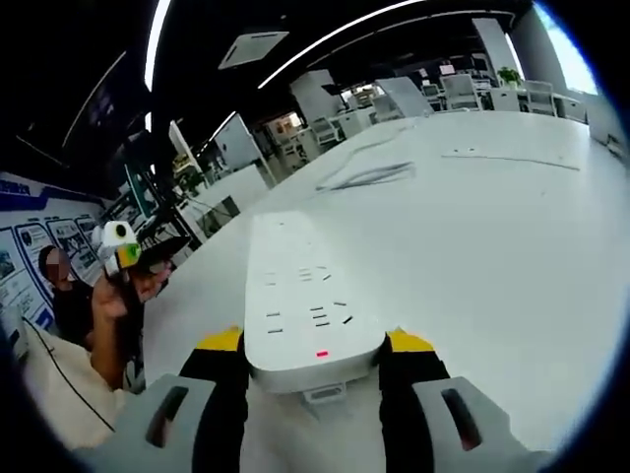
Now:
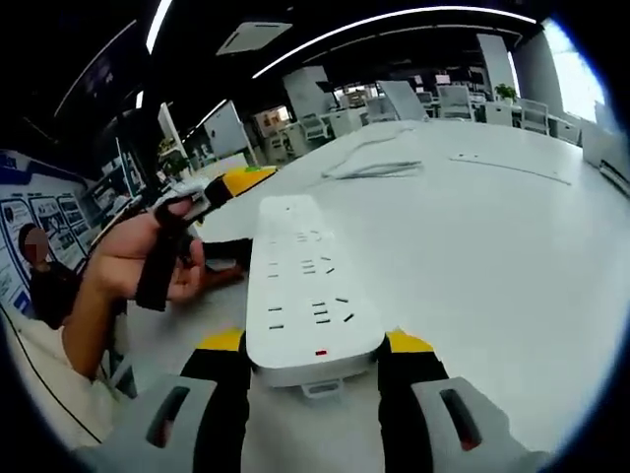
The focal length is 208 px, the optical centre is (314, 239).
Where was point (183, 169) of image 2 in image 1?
[198, 184]
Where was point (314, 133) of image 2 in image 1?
[325, 137]
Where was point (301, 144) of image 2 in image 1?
[314, 149]
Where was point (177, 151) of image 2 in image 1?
[191, 166]
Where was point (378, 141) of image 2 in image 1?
[376, 144]
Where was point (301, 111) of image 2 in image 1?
[311, 116]
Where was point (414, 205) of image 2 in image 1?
[395, 214]
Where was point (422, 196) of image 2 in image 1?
[406, 203]
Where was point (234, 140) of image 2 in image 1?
[246, 152]
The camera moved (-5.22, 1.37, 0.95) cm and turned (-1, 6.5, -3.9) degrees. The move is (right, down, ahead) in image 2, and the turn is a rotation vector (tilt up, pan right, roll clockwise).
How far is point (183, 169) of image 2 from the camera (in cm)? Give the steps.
Match in image 1: (198, 184)
Lens distortion: too large to triangulate
Depth by eye ≈ 246.4 cm
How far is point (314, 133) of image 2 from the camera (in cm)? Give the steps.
Match in image 1: (325, 137)
Lens distortion: too large to triangulate
Depth by eye ≈ 355.5 cm
